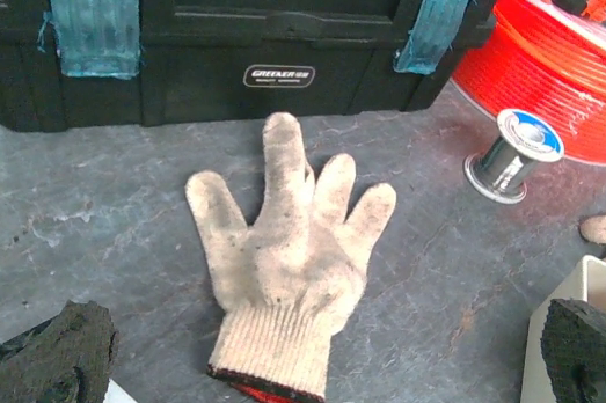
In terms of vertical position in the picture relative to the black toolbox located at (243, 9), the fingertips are further down.
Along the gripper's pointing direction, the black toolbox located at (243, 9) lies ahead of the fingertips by 269 mm.
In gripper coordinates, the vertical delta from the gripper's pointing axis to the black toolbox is 48 mm up.
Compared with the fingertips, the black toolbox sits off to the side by 66 mm to the left.
